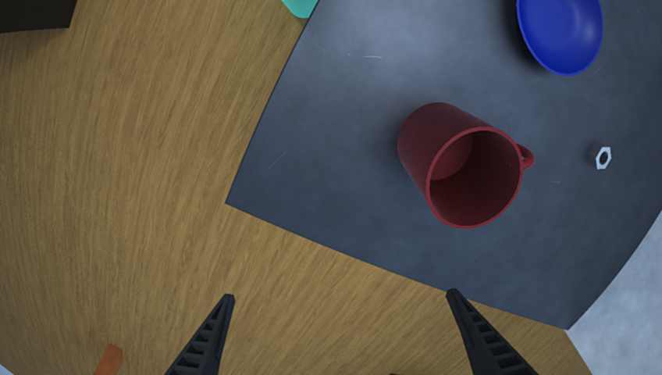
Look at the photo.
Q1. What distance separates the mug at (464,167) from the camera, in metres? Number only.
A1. 0.338

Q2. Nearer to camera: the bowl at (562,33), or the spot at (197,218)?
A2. bowl at (562,33)

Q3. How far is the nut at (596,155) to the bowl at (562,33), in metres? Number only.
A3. 0.172

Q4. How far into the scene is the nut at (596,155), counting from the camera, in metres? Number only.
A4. 0.328

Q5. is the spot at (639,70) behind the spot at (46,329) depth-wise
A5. nope

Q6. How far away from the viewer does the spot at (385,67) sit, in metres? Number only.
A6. 0.299

